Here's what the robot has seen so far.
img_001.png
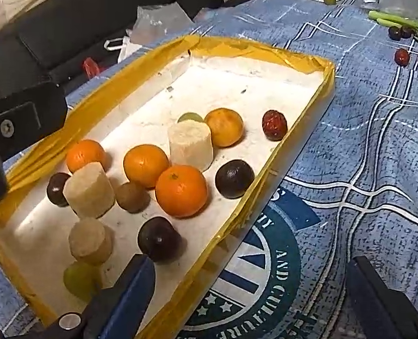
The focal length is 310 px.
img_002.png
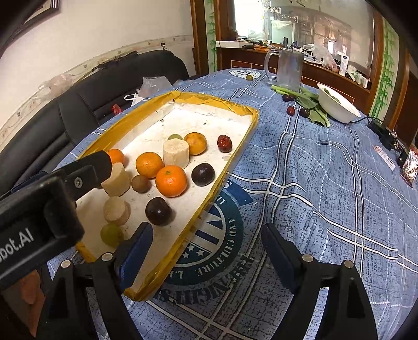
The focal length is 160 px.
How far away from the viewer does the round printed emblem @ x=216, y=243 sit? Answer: The image puts the round printed emblem @ x=216, y=243 at a depth of 14.4 centimeters.
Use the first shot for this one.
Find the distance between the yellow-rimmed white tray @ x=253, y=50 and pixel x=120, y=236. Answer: The yellow-rimmed white tray @ x=253, y=50 and pixel x=120, y=236 sit about 22.5 centimeters from each other.
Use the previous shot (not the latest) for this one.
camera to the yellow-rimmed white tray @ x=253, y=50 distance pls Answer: The camera sees the yellow-rimmed white tray @ x=253, y=50 at a depth of 30.7 centimeters.
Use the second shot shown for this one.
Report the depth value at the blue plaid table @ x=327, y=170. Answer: The blue plaid table @ x=327, y=170 has a depth from the camera of 18.1 centimeters.
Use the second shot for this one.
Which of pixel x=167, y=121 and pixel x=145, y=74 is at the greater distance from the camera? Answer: Out of pixel x=167, y=121 and pixel x=145, y=74, the one further from the camera is pixel x=145, y=74.
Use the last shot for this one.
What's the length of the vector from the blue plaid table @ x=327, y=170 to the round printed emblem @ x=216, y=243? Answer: The distance of the blue plaid table @ x=327, y=170 from the round printed emblem @ x=216, y=243 is about 18.2 centimeters.
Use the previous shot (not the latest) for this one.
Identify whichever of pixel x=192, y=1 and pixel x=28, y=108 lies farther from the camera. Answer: Between pixel x=28, y=108 and pixel x=192, y=1, the one that lies farther from the camera is pixel x=192, y=1.
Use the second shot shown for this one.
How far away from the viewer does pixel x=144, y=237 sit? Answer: From where the picture was taken, pixel x=144, y=237 is about 9.1 centimeters away.
